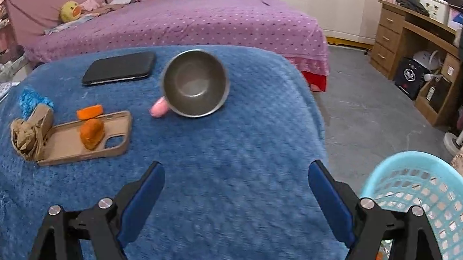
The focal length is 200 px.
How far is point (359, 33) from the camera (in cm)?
214.9
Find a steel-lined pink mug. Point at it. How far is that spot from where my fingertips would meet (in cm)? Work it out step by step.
Where the fingertips would meet: at (236, 161), depth ≈ 12.9 cm
Steel-lined pink mug: at (196, 84), depth ≈ 28.0 cm
Ahead = object depth - fingertip depth = 28.0 - 12.9 = 15.1 cm
Right of the fingertips ≈ -5.6 cm
Down from the fingertips ≈ -6.7 cm
Total distance = √(ahead² + right² + down²) = √(15.1² + (-5.6)² + (-6.7)²) = 17.4 cm
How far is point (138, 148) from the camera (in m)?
0.20
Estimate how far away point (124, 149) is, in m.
0.20
